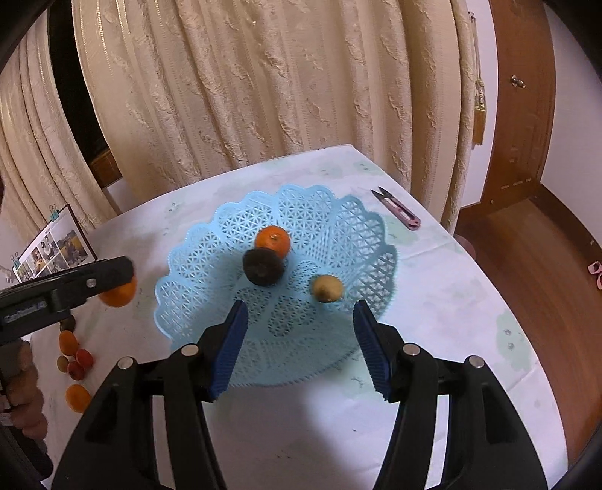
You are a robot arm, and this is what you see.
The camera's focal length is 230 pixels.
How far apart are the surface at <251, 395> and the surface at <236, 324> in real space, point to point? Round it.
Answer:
10 cm
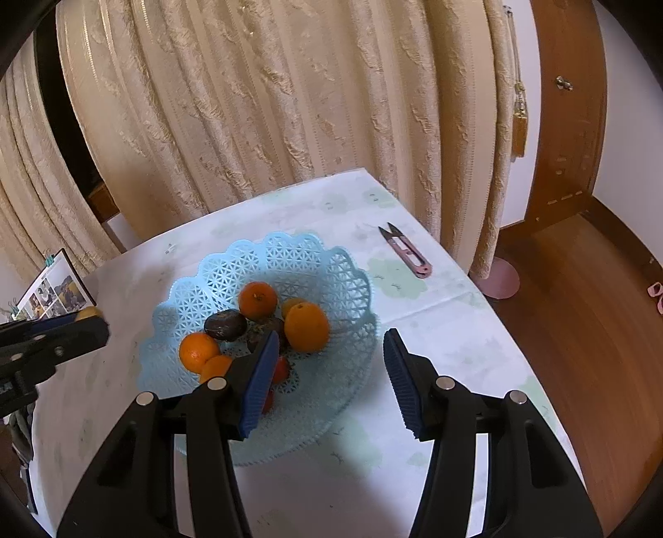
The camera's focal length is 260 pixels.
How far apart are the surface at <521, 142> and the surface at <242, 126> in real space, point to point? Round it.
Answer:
103 cm
